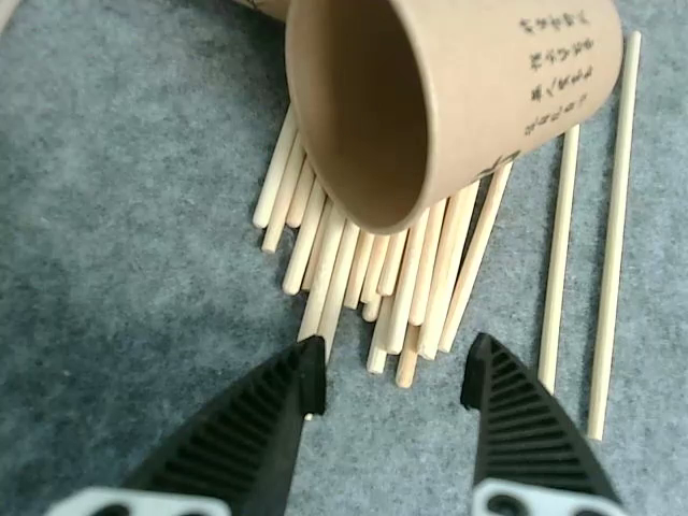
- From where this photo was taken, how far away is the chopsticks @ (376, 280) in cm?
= 16.6
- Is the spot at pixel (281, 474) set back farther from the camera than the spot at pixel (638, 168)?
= Nope.
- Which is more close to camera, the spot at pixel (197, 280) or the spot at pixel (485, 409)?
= spot at pixel (485, 409)
